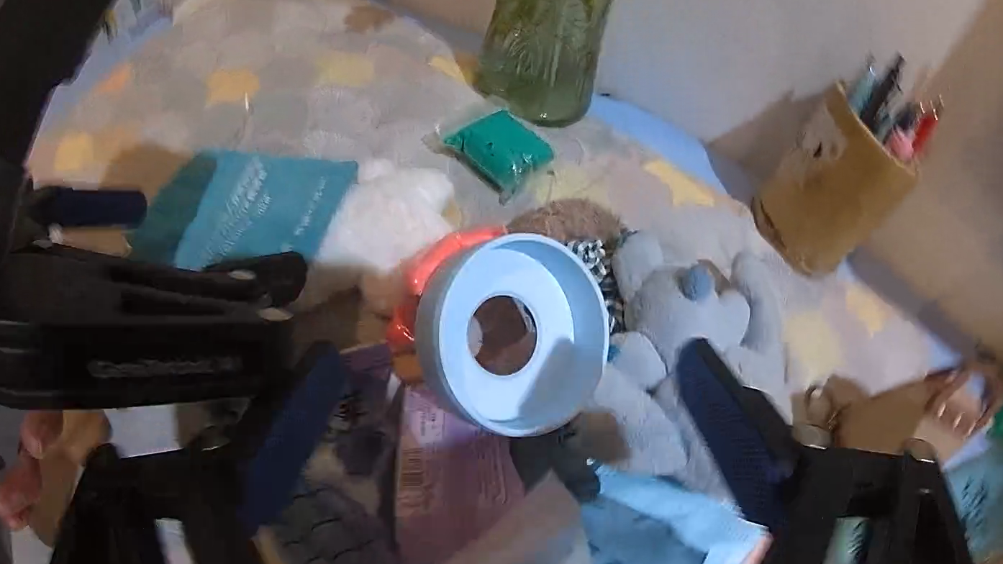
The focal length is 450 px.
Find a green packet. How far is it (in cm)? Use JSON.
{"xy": [496, 142], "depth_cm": 25.5}
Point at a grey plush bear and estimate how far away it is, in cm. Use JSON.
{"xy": [681, 323], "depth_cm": 17.3}
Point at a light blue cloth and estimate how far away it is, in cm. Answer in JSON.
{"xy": [658, 553], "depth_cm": 13.5}
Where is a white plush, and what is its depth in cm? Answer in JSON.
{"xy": [393, 214], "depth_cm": 19.6}
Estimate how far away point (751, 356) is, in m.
0.17
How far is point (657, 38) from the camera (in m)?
0.31
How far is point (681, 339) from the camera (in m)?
0.17
